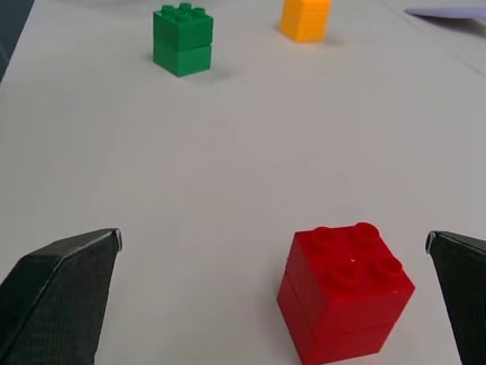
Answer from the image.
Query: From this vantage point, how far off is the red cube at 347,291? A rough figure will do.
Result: Approx. 14cm.
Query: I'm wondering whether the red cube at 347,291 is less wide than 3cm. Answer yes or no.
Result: No.
